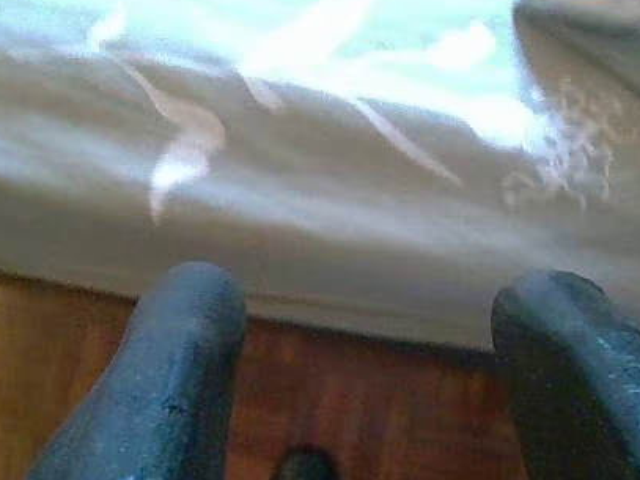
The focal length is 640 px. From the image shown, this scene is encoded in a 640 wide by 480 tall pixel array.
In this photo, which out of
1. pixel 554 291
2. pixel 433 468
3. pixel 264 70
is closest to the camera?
pixel 554 291

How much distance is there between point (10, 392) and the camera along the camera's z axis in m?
0.639

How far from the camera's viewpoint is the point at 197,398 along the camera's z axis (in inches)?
2.58

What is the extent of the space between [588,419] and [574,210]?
0.204 metres

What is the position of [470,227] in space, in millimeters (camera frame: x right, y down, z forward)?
(63, -5, 264)

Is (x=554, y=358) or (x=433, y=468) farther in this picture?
(x=433, y=468)

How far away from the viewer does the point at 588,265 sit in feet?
0.881

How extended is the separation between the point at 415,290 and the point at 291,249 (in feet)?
0.197

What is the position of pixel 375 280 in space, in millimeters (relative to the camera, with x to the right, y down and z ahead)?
(25, 19, 286)

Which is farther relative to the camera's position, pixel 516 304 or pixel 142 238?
pixel 142 238

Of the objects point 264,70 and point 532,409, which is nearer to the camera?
point 532,409

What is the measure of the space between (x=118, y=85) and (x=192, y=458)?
0.217 meters

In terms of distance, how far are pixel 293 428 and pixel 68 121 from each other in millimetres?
459

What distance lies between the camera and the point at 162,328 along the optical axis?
0.075 meters

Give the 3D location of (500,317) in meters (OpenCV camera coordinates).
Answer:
(0.029, 0.013, 0.102)

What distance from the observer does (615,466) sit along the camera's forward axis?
6.4 centimetres

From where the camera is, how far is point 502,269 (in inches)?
10.68

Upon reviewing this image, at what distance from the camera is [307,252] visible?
0.276 metres

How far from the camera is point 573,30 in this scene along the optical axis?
0.844 ft

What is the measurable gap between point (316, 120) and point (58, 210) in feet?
0.388

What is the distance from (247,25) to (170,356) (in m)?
0.209

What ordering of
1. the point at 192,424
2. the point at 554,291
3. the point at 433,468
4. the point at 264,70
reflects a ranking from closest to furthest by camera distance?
the point at 192,424 → the point at 554,291 → the point at 264,70 → the point at 433,468

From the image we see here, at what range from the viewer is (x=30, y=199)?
0.271 m
